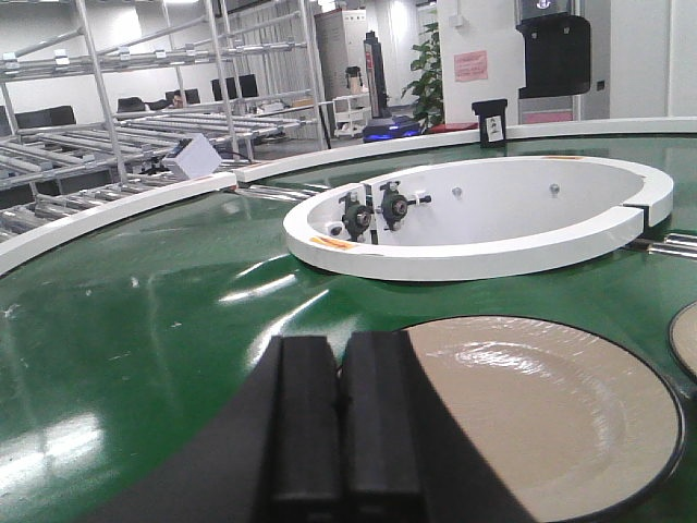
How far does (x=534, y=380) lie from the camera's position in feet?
1.269

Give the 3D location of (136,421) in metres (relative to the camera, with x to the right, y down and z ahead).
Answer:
(-0.166, 0.151, 0.444)

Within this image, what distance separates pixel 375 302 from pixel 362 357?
50.9 centimetres

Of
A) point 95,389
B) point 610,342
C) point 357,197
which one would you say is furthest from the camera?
point 357,197

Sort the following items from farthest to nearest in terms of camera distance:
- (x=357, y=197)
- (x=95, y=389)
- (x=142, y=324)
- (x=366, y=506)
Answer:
(x=357, y=197) > (x=142, y=324) > (x=95, y=389) > (x=366, y=506)

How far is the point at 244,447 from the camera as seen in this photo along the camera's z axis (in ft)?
0.267

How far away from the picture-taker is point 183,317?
0.639 m

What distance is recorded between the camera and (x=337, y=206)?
1.036 metres

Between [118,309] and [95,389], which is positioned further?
[118,309]

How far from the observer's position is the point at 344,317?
22.85 inches

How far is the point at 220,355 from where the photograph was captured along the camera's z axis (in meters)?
0.532

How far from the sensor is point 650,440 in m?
0.300

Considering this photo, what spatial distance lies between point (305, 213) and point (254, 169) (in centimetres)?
65.0

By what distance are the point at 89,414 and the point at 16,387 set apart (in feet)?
0.403

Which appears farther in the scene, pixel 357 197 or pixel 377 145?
pixel 377 145

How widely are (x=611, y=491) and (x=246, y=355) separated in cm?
34.0

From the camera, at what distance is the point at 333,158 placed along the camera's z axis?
5.425 feet

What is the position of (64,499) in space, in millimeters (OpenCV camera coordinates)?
(-185, 177, 364)

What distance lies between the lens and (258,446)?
8.1 centimetres

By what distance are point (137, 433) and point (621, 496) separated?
0.341 m

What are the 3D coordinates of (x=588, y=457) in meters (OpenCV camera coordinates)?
(0.143, 0.125, 0.308)

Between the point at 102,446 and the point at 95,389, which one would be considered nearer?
the point at 102,446

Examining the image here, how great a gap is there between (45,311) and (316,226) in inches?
17.06
